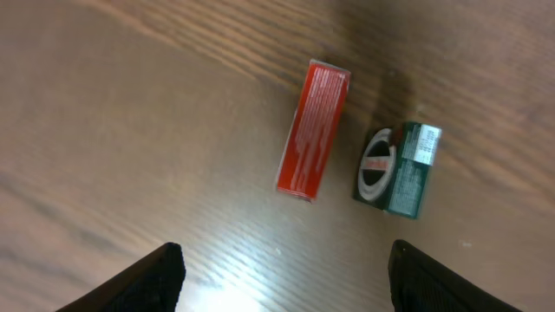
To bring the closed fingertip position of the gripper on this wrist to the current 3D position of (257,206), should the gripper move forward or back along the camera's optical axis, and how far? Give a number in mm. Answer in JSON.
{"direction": "forward", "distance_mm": 155}

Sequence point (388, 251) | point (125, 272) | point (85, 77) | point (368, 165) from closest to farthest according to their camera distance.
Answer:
1. point (125, 272)
2. point (368, 165)
3. point (388, 251)
4. point (85, 77)

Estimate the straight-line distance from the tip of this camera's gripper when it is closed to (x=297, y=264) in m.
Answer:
0.163

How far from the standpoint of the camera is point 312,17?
0.844 feet

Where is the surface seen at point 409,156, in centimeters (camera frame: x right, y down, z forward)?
(8.4, 0.0, 18.1)

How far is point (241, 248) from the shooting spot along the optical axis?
24.9 cm

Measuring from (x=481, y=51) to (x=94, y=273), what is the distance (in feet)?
1.321

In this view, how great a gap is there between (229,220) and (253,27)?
17.8 cm

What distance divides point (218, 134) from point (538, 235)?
290mm

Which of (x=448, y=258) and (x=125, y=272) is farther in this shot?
(x=448, y=258)

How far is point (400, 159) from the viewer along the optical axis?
7.16 inches

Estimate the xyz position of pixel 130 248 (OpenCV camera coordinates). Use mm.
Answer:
(-136, 83, 253)

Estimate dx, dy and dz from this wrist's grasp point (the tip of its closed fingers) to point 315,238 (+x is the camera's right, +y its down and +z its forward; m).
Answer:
(0.032, 0.038, 0.151)

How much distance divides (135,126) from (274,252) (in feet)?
0.561

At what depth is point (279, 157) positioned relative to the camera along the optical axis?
25.1 cm

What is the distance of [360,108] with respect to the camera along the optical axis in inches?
9.86

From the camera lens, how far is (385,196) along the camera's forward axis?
0.185 m

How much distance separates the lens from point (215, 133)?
10.03 inches

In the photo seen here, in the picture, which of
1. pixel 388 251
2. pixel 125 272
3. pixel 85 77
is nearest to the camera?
pixel 125 272

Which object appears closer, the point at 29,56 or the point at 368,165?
the point at 368,165

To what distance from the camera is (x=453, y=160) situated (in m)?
0.245

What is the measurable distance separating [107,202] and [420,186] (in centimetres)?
26.0

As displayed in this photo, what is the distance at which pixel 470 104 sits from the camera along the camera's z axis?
0.247m

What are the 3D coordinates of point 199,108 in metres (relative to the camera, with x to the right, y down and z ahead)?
(-0.073, -0.044, 0.257)

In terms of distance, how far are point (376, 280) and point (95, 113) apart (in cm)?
29.6

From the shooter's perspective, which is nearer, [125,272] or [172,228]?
[125,272]

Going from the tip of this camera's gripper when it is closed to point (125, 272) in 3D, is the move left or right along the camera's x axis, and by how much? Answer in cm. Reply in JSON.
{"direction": "left", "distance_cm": 3.9}
